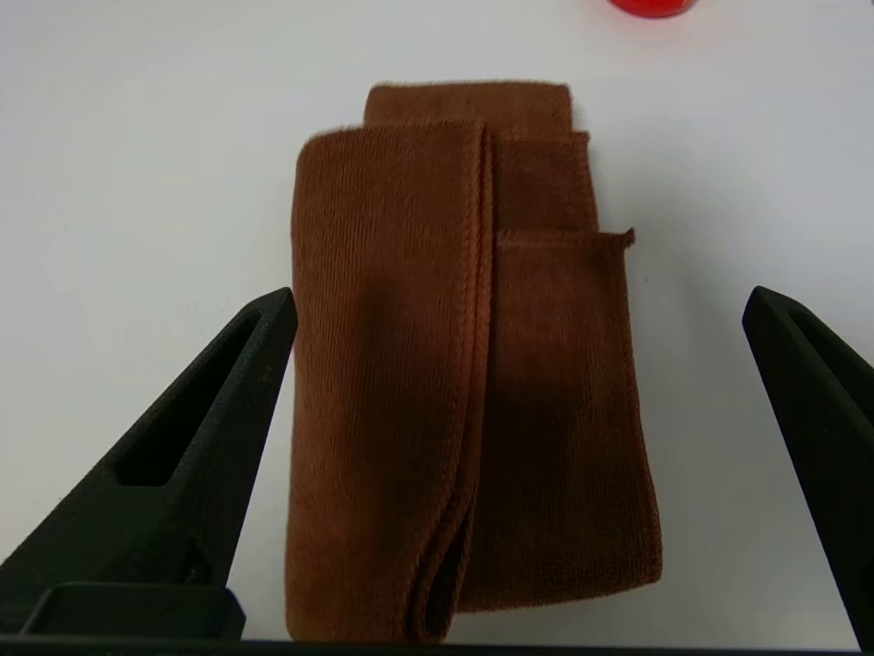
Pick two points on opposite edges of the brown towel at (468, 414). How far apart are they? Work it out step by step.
Actual span ≈ 17.4 cm
Edges: (459, 84), (474, 610)
Span in the image = √((474 - 459)² + (610 - 84)²) = 526 px
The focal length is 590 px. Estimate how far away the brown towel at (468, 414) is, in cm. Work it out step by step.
Depth = focal length · actual span / span in the image = 590 · 17.4 / 526 = 19.5 cm
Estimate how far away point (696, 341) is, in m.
0.222
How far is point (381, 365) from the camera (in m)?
0.167
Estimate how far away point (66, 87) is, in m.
0.242
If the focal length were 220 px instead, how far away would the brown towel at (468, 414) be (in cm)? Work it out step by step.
Depth = focal length · actual span / span in the image = 220 · 17.4 / 526 = 7.3 cm
